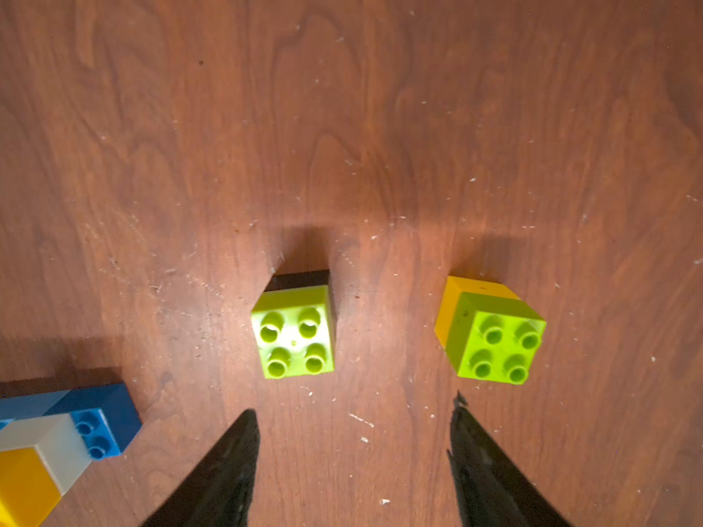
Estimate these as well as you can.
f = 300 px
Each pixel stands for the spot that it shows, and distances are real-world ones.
<question>Can you measure the spot at pixel (x=275, y=219) to the spot at pixel (x=199, y=482)? Use a full sentence.</question>
<answer>The 3D distance between the spot at pixel (x=275, y=219) and the spot at pixel (x=199, y=482) comes to 105 mm.</answer>
<question>camera-to-spot at pixel (x=512, y=323) minus camera-to-spot at pixel (x=199, y=482)? Use a full sentence.</question>
<answer>With the spot at pixel (x=199, y=482) set to zero depth, the spot at pixel (x=512, y=323) sits at 54 mm.</answer>
<question>Order the spot at pixel (x=603, y=476) and the spot at pixel (x=609, y=170) by distance to the camera: which is closest? Use a full sentence.</question>
<answer>Comparing the spot at pixel (x=603, y=476) and the spot at pixel (x=609, y=170), the smaller distance from the camera belongs to the spot at pixel (x=609, y=170).</answer>
